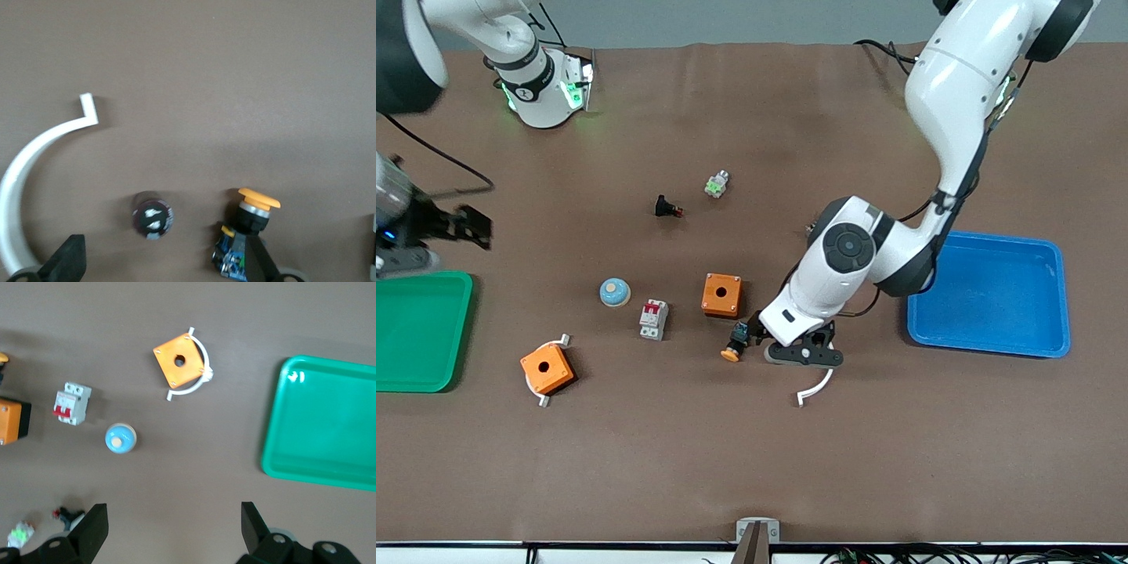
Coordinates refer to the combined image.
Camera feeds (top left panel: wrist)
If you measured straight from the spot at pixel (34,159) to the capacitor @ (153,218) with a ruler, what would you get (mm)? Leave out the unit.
107
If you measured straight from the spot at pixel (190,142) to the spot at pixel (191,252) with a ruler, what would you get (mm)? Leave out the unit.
101
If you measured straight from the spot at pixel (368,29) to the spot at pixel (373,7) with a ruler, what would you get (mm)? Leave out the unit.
26
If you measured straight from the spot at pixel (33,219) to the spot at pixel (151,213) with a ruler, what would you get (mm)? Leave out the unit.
103
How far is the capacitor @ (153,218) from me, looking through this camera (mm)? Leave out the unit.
196
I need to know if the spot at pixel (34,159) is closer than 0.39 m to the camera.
yes
